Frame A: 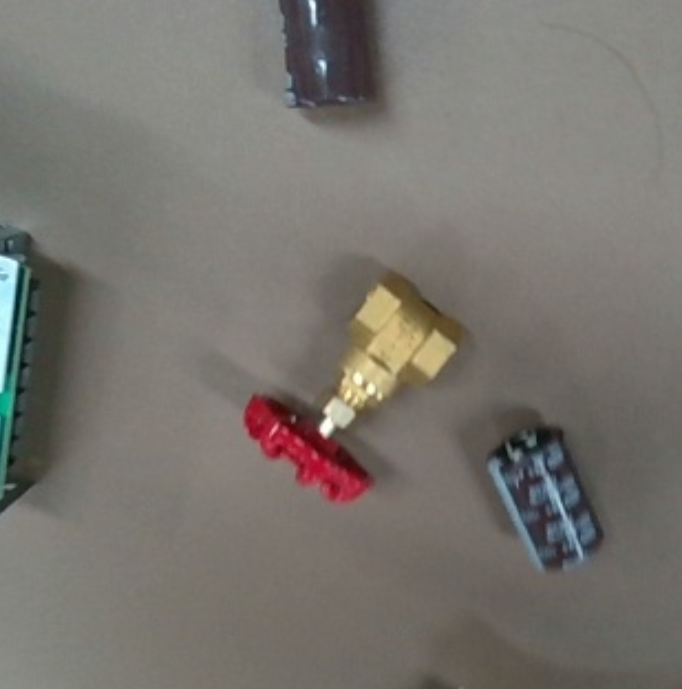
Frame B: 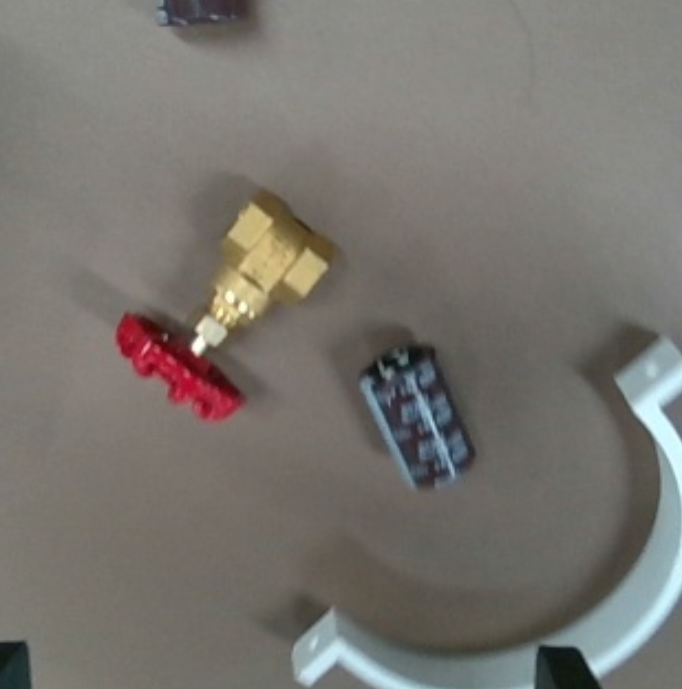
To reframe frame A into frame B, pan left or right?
right
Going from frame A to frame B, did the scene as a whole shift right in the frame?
no
